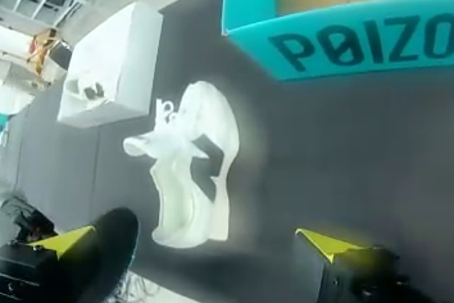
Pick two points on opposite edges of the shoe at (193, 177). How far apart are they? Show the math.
Actual span ~ 24.1 cm
Edges: (169, 102), (214, 240)
Span in the image = sqrt((214 - 169)**2 + (240 - 102)**2) = 145 px
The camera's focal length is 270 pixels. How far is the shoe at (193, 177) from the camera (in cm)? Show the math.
Distance = focal length * actual span / span in the image = 270 * 24.1 / 145 = 44.9 cm
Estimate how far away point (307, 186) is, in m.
0.366
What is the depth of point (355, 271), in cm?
6.0
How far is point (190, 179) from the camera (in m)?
0.401
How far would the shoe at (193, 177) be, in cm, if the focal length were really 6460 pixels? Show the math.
Distance = focal length * actual span / span in the image = 6460 * 24.1 / 145 = 1073.7 cm
